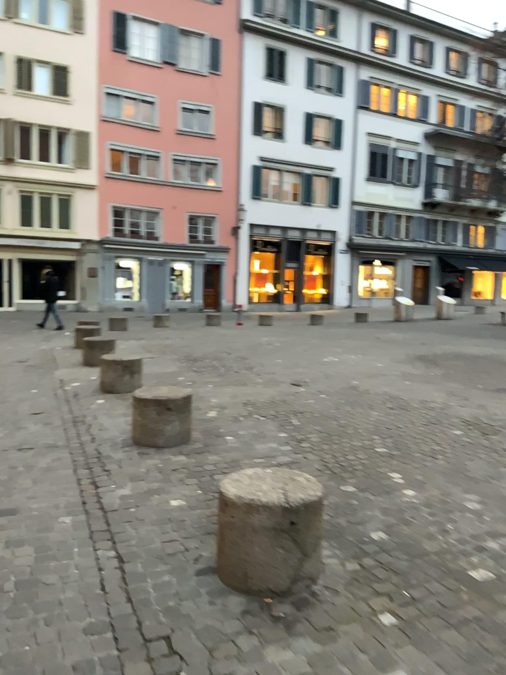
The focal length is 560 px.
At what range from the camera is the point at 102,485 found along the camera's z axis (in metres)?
3.53

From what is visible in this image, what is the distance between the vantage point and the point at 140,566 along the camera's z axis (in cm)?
258

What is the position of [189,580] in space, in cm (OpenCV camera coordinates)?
(-27, 110, 247)

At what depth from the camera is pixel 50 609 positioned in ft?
7.33

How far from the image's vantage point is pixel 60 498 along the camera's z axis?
3.28 metres

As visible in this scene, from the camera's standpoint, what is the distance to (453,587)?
97.2 inches

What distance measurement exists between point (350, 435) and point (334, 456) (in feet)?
1.73

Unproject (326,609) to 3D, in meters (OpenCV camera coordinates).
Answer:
(0.30, 1.13, 2.28)

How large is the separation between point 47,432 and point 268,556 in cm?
268

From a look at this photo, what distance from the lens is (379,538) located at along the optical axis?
2908 mm

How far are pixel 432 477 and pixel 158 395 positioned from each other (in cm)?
212

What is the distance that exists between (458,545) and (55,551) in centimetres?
199

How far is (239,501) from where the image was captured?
8.00 ft

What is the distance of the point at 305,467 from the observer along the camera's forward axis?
399cm

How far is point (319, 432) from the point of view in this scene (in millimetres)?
4691

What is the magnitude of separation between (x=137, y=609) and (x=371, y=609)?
0.95 metres

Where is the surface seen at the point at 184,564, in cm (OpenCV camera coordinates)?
(-31, 108, 261)
